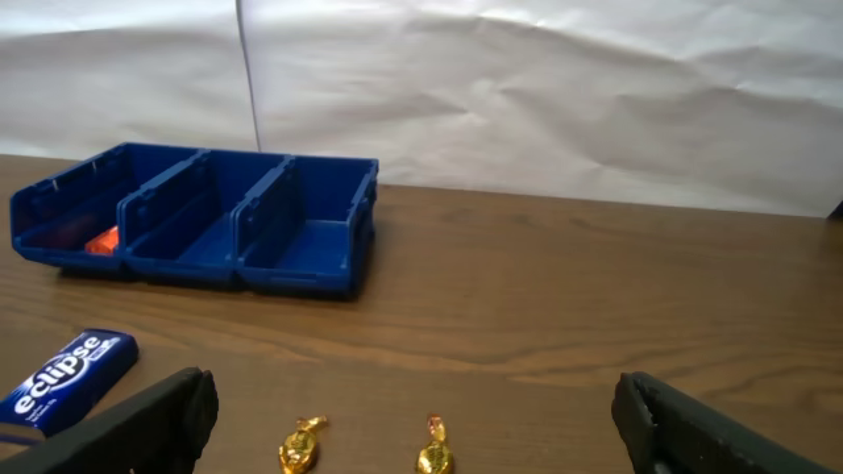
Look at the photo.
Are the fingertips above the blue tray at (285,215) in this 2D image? No.
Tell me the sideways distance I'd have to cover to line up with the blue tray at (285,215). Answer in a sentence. The horizontal offset in the image from the tool tip to the blue tray is 0.143 m to the left.
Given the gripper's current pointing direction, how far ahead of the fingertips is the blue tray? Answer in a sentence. Moving straight along its axis, the tool tip reaches the level of the blue tray after 0.324 m.
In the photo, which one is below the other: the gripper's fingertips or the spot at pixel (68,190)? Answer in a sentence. The gripper's fingertips appear below the spot at pixel (68,190) in the photo.
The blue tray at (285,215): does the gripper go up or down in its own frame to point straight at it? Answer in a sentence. To aim directly at the blue tray at (285,215), the end effector must shift, in its own frame, down.
